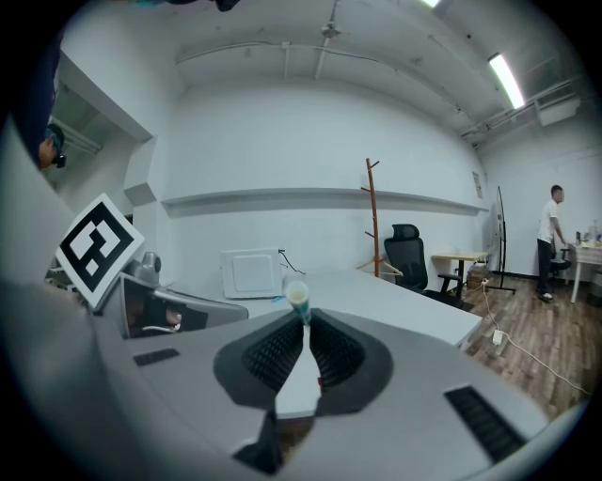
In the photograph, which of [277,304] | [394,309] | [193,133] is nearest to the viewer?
[394,309]

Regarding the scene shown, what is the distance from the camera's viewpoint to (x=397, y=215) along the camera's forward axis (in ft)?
4.771

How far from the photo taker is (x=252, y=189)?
1111 millimetres

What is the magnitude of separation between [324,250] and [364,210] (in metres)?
0.588

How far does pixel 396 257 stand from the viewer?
1.222 m

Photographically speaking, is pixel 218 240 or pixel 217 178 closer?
pixel 217 178

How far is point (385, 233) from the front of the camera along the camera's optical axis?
142.1cm

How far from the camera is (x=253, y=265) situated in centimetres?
65.1

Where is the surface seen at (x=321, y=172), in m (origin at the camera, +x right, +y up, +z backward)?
(0.150, 0.597, -1.188)

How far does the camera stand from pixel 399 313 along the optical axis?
0.440 meters

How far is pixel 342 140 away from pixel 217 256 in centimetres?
164.4

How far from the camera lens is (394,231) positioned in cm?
125.8

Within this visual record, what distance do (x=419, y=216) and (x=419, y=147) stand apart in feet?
3.086

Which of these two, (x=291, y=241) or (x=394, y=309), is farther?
(x=291, y=241)

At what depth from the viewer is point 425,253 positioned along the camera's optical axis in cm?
152.0

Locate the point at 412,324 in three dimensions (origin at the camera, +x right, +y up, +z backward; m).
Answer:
(0.350, -0.277, -0.354)

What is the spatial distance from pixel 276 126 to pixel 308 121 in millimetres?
333
